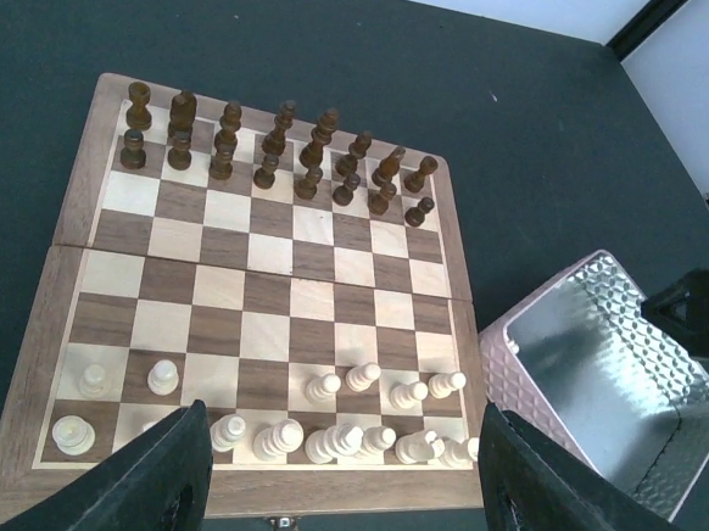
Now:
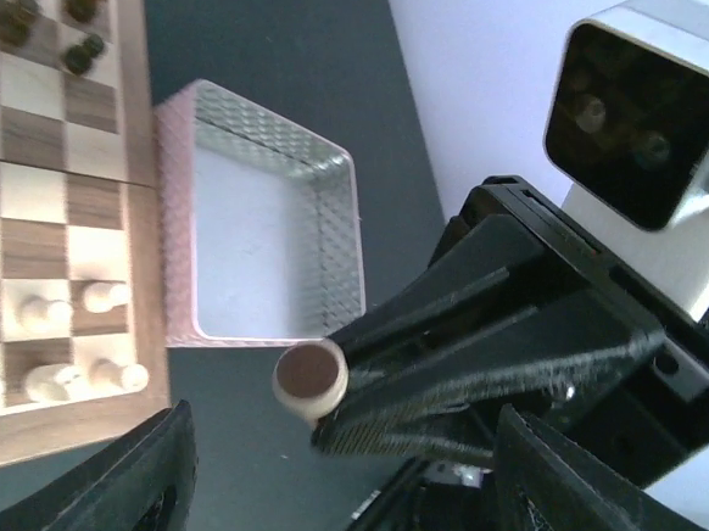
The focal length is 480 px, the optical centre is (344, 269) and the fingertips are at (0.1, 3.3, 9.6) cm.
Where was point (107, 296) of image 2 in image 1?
[448, 383]
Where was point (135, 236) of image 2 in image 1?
[461, 340]
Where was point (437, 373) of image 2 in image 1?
out of view
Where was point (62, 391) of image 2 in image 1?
[428, 450]
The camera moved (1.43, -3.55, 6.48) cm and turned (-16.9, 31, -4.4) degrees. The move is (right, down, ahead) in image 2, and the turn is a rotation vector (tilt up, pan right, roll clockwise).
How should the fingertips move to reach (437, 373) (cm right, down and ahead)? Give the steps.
Same point in image 1: out of view, so can't triangulate
Depth: about 11.0 cm
Right of the camera = (x - centre x) * depth / focal length = (437 - 344) * 11.0 / 480 = 2.1 cm
Down from the camera = (y - centre y) * depth / focal length = (373 - 269) * 11.0 / 480 = 2.4 cm
From the fingertips = (right, down, depth) - fingertips = (2.1, 2.4, 11.0) - (0.1, 3.3, 9.6) = (2.0, -0.9, 1.4) cm
Between the fingers? no
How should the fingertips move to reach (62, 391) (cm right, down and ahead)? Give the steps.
Same point in image 1: (428, 450)
Lens distortion: small
Without the rotation = (428, 450) rotated by (16.9, -31, 4.4) degrees = (151, 299)
Parallax in y = 299 - 391 = -92 px
Pixels from centre = 299 - 269 = 30 px
Depth = (focal length * move down - pixels from centre * move ahead) / parallax = (480 * (-3.55) - 30 * 6.48) / (-92) = (-1704 - 194.4) / (-92) = -1898.4 / (-92) = 20.6 cm
Right of the camera: about -12.3 cm
Down from the camera: about 5.3 cm
From the fingertips = (right, down, depth) - fingertips = (-12.3, 5.3, 20.6) - (0.1, 3.3, 9.6) = (-12.4, 2.0, 11.0) cm
Between the fingers? no
